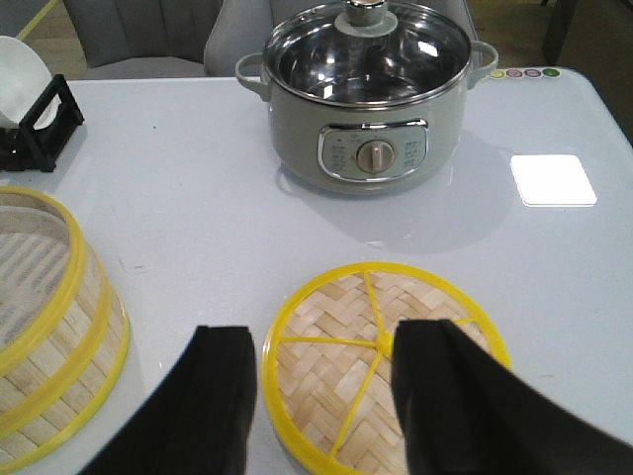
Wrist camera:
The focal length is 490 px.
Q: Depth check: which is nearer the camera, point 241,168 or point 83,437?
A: point 83,437
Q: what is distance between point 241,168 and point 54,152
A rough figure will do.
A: about 26 centimetres
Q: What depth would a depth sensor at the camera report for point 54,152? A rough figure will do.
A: about 68 centimetres
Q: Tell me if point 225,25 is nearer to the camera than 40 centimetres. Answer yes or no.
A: no
